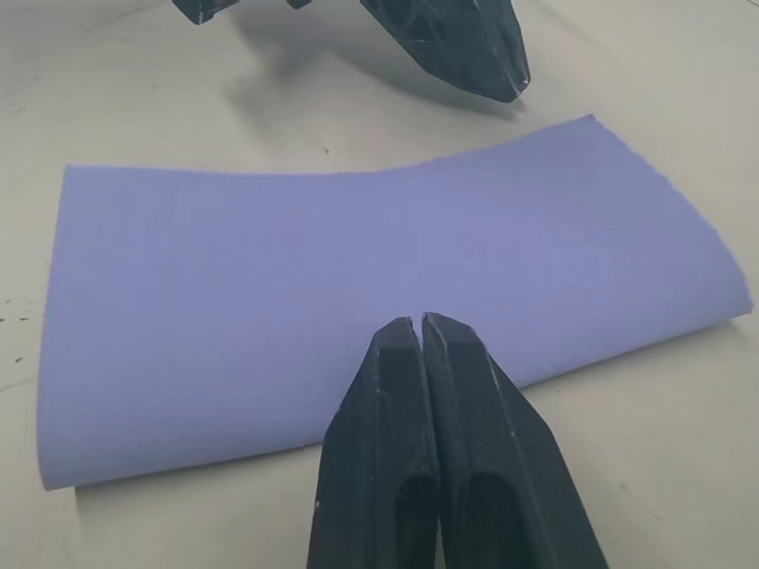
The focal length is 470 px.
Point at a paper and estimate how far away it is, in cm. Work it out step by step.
Pixel: (219, 301)
Opposite edges: (43, 331), (703, 219)
Apparent size = √((703 − 43)² + (331 − 219)²) = 669 px
Physical size ≈ 15.7 cm
Distance from the camera = focal length × physical size ÷ apparent size = 470 × 15.7 ÷ 669 = 11.0 cm
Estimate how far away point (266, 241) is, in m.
0.113
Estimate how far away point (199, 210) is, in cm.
11.6
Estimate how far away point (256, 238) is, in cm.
11.2
